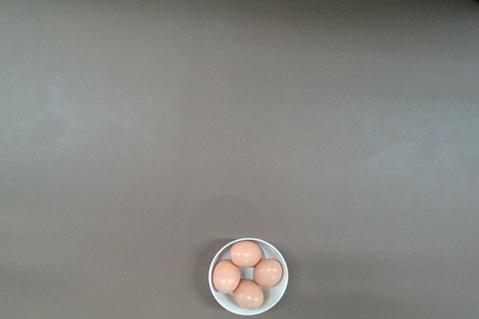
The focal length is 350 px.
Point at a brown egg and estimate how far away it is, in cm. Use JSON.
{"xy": [249, 296], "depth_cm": 50.5}
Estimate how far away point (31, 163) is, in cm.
55.0
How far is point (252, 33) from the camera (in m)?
0.528
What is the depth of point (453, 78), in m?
0.534
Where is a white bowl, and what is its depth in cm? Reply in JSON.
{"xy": [273, 294], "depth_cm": 53.1}
